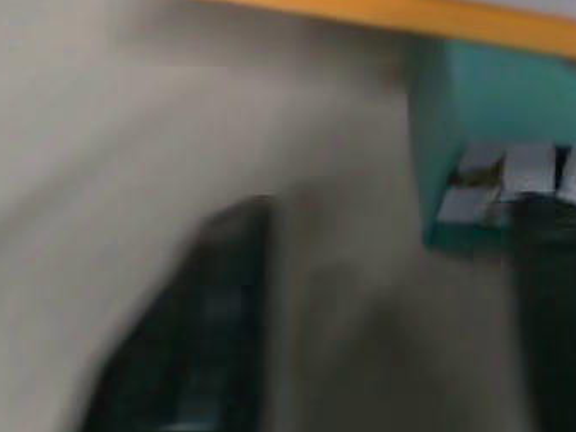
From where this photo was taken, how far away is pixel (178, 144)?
I'd say 124 millimeters.
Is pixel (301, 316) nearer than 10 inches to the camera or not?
Yes
